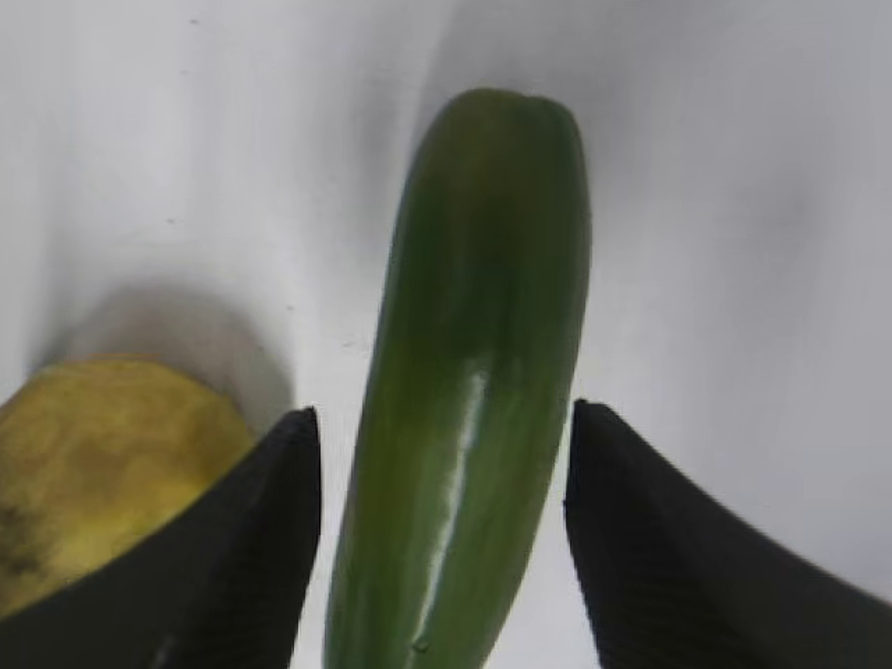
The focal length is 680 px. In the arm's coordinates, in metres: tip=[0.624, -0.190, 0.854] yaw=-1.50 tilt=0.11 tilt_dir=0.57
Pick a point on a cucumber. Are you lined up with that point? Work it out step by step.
Cucumber: pixel (481, 279)
Spot straight below the gripper: (445, 399)
Offset right in the picture: about 0.008 m
Offset up in the picture: about 0.025 m
Picture right, in the arm's axes = (cos(yaw), sin(yaw)) = (cos(-1.50), sin(-1.50)) = (0.071, -0.997)
Picture up, in the arm's axes = (-sin(yaw), cos(yaw)) = (0.997, 0.071)
Move = offset right * picture right + offset up * picture up = 0.008 * (0.071, -0.997) + 0.025 * (0.997, 0.071) = (0.025, -0.006) m
Goal = tip + move = (0.624, -0.190) + (0.025, -0.006) = (0.649, -0.196) m
Distance to move = sqrt(0.025^2 + (-0.006)^2) = 0.026 m
Lined up (within 0.02 m)? 0.026 >= 0.02, so no
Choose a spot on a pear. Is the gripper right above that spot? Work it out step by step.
Pear: pixel (98, 462)
Spot straight below the gripper: (445, 399)
Offset right in the picture: about -0.069 m
Offset up in the picture: about -0.010 m
Picture right, in the arm's axes = (cos(yaw), sin(yaw)) = (cos(-1.50), sin(-1.50)) = (0.071, -0.997)
Picture up, in the arm's axes = (-sin(yaw), cos(yaw)) = (0.997, 0.071)
Move = offset right * picture right + offset up * picture up = -0.069 * (0.071, -0.997) + (-0.010) * (0.997, 0.071) = (-0.015, 0.068) m
Goal = tip + move = (0.624, -0.190) + (-0.015, 0.068) = (0.609, -0.122) m
Distance to move = sqrt((-0.015)^2 + 0.068^2) = 0.070 m
Lined up (within 0.02 m)? 0.070 >= 0.02, so no
